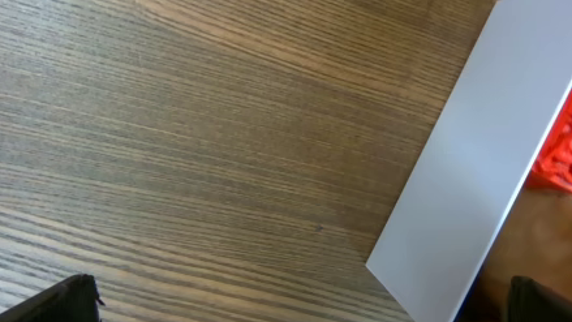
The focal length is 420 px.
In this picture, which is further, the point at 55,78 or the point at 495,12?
the point at 495,12

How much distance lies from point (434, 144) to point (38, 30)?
23.0 cm

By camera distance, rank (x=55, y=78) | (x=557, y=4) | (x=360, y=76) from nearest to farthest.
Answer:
(x=557, y=4), (x=55, y=78), (x=360, y=76)

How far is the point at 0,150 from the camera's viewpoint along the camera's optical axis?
0.746 feet

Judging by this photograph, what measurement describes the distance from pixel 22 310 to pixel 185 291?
18.7 cm

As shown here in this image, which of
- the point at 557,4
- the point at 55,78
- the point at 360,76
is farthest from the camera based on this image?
the point at 360,76

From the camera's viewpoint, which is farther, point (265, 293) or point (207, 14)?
point (265, 293)

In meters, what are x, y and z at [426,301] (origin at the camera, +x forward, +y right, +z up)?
(0.201, 0.068, -0.067)

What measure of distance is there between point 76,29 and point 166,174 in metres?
0.090

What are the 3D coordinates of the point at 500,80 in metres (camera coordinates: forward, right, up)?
(0.219, 0.115, 0.043)

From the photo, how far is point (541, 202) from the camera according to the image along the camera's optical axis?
0.219 meters

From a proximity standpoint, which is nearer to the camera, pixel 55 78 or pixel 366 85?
pixel 55 78

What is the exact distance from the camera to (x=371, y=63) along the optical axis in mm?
253

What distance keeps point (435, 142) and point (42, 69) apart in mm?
225

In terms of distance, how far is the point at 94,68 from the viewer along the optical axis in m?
0.229

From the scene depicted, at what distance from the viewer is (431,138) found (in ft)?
0.863

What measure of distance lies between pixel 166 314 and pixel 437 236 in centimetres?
16.3

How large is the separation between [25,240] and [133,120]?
3.45 inches

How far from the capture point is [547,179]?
207 mm

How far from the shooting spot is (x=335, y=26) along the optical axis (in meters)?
0.246

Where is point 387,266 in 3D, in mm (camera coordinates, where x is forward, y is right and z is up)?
(248, 60, -62)

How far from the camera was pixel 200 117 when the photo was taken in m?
0.242

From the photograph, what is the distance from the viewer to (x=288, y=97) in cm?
24.8
